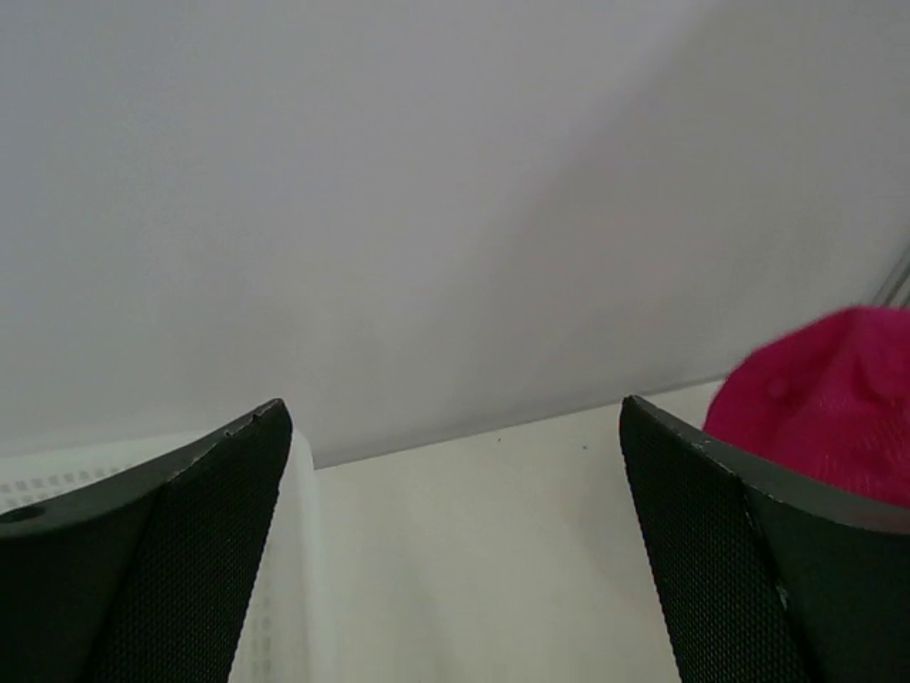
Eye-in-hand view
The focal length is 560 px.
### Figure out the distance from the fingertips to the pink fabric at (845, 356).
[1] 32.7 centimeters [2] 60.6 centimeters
1

